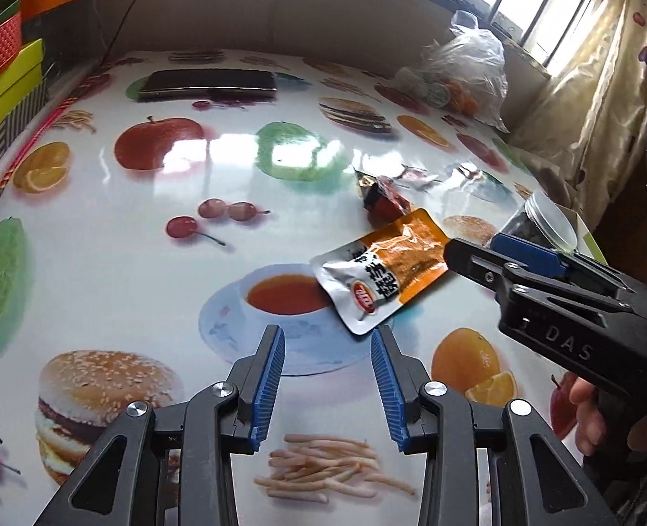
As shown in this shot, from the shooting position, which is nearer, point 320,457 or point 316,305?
point 320,457

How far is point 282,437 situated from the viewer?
11.8cm

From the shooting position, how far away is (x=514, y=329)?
0.297 ft

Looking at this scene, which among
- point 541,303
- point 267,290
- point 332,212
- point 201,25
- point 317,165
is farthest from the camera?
point 201,25

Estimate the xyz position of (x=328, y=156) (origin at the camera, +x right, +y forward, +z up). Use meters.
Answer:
(0.005, 0.249, 0.095)

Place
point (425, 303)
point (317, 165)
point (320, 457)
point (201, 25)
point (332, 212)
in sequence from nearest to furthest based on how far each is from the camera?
1. point (320, 457)
2. point (425, 303)
3. point (332, 212)
4. point (317, 165)
5. point (201, 25)

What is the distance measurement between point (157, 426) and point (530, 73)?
0.95m

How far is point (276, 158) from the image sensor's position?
0.23 metres

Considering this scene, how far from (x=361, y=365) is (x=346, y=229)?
0.10 meters

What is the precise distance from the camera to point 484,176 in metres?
0.33

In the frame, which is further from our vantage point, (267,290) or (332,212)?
(332,212)

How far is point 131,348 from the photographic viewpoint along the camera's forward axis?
11.8 centimetres

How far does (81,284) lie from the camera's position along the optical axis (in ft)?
0.41

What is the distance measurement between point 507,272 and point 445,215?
15.0 cm

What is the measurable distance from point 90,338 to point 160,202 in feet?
0.33

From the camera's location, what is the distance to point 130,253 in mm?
145

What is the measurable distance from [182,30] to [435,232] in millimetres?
504

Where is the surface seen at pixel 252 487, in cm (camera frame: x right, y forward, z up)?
(-3.2, 10.0, -10.2)

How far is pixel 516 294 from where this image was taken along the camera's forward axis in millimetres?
89

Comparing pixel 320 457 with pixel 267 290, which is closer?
pixel 320 457

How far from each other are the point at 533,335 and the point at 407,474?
9.8 cm

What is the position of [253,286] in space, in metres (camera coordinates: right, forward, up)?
(-0.039, 0.158, -0.013)

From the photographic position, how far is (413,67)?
41.8 cm
